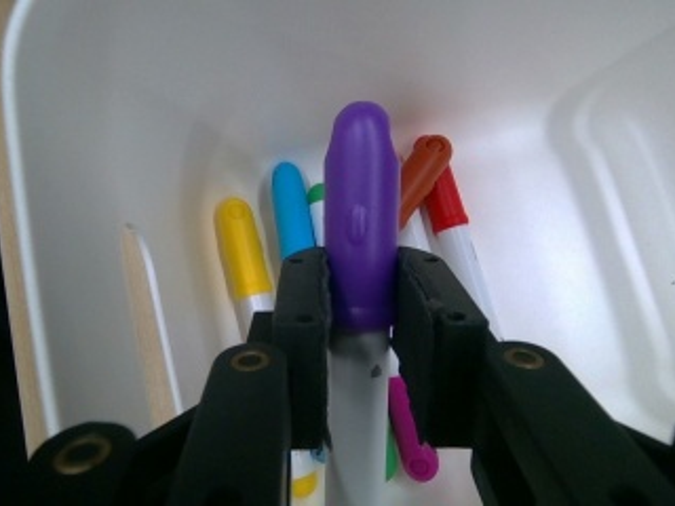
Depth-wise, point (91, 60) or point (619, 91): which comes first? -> point (91, 60)
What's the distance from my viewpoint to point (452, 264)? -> 21.3 cm
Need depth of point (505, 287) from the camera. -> 23.0 cm
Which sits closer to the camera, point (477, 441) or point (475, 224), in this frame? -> point (477, 441)
